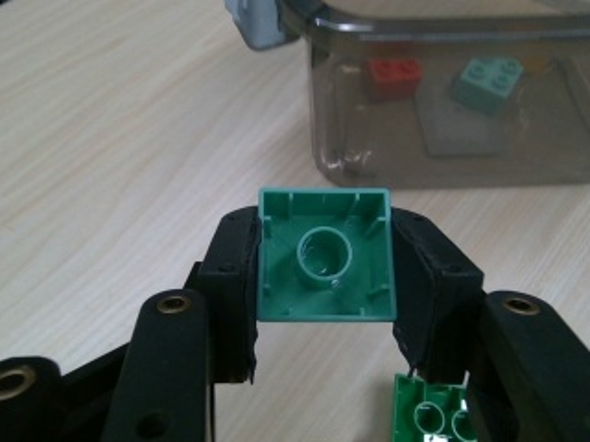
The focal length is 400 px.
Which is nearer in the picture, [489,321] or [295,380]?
[489,321]

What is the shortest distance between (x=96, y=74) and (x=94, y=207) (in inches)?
4.60

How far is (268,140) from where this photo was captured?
26.8 centimetres

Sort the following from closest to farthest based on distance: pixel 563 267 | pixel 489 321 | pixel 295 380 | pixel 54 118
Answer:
pixel 489 321
pixel 295 380
pixel 563 267
pixel 54 118

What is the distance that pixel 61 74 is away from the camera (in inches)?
11.74

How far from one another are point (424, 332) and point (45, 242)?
23.6 cm

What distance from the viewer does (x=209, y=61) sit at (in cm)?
30.2

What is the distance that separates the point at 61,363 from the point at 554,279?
10.64 inches

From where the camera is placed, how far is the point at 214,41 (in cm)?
31.2

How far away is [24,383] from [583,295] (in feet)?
0.842

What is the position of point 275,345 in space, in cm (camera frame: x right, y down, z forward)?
(-1.0, 6.5, 20.9)

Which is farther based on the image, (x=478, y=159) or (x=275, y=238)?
(x=478, y=159)

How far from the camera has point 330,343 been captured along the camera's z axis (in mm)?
210

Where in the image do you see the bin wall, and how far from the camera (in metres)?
(450,157), 0.210 metres

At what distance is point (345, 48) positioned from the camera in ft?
0.434

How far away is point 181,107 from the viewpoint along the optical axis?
28.2cm

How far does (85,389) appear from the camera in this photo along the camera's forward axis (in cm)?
6.4

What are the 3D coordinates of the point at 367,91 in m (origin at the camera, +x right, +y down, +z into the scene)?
(0.029, -0.052, 0.160)
